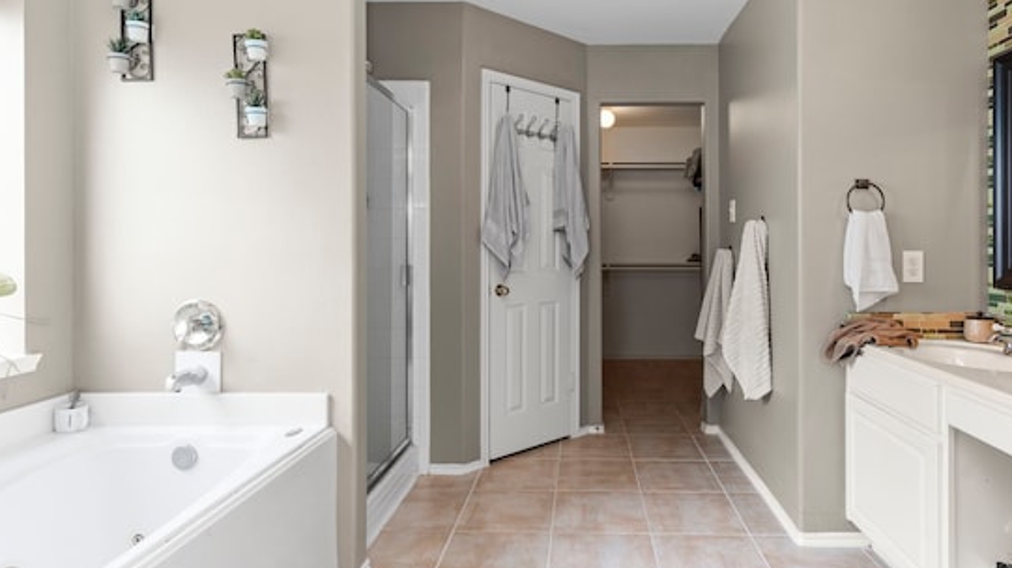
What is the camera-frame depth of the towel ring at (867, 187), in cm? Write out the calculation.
Opposite edges: (845, 196), (886, 197)
True span across the line of sight ≈ 15.7 cm
Apparent span = √((886 - 845)² + (197 - 196)²) = 41 px
Focal length ≈ 600 px
Distance = focal length · true span / apparent span = 600 · 15.7 / 41 = 229.8 cm
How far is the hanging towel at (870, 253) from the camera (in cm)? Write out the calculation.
Opposite edges: (856, 209), (874, 305)
True span across the line of sight ≈ 36.0 cm
Apparent span = √((874 - 856)² + (305 - 209)²) = 98 px
Distance = focal length · true span / apparent span = 600 · 36.0 / 98 = 220.4 cm
